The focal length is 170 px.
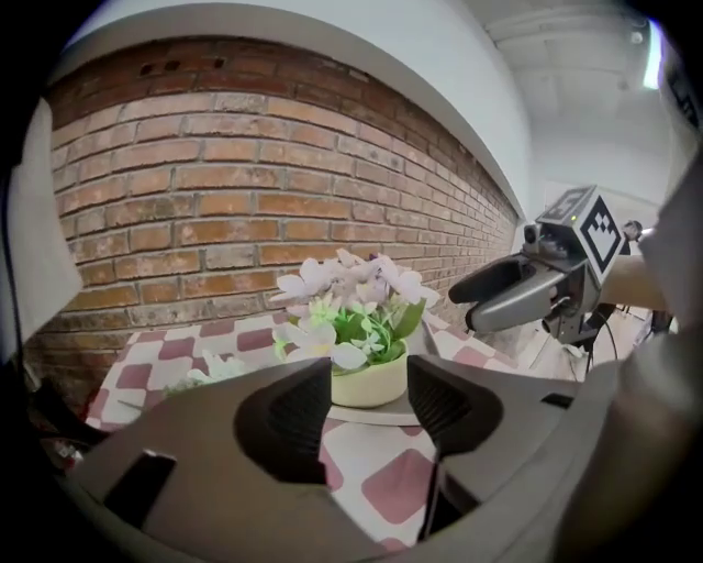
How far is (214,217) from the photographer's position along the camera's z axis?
25.9 cm

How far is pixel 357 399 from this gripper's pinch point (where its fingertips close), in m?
0.110

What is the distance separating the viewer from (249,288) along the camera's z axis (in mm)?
341

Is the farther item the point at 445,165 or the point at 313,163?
the point at 445,165

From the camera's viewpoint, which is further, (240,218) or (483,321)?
(240,218)

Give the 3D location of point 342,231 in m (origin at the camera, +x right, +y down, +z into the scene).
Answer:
(-0.041, -0.124, 0.425)

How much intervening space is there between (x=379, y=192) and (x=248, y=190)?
338mm

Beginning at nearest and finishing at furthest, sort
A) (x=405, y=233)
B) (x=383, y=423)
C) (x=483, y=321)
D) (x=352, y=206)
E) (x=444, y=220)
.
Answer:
(x=483, y=321) → (x=383, y=423) → (x=352, y=206) → (x=405, y=233) → (x=444, y=220)

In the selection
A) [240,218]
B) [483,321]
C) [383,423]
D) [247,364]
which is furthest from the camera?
[240,218]

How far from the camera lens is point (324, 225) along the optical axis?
39.5 cm

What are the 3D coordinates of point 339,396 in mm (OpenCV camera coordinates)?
(-21, 140, 172)

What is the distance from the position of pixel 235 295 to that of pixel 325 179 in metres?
0.341

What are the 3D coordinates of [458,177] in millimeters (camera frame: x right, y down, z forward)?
(467, -467, 628)

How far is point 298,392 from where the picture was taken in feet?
0.202

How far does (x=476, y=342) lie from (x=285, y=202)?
21.36 inches

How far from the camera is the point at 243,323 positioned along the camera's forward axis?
330 mm

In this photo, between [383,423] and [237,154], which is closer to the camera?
[383,423]

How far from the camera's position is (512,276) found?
159 mm

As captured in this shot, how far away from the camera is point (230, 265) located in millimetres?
303

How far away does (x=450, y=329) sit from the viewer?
383mm

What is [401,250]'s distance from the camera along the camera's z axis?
56.5 cm

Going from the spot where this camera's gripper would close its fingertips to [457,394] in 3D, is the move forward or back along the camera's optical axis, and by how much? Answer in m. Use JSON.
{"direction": "back", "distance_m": 0.061}

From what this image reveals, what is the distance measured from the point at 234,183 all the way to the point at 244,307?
10.75 inches

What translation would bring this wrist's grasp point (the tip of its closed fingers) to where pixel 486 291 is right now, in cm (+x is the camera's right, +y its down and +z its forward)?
(15.5, -3.6, 7.0)

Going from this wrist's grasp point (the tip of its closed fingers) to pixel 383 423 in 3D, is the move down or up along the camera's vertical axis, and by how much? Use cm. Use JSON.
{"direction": "down", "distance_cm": 13.0}

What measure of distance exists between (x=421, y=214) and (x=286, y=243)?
47.4 centimetres

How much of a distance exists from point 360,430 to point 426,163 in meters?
0.737
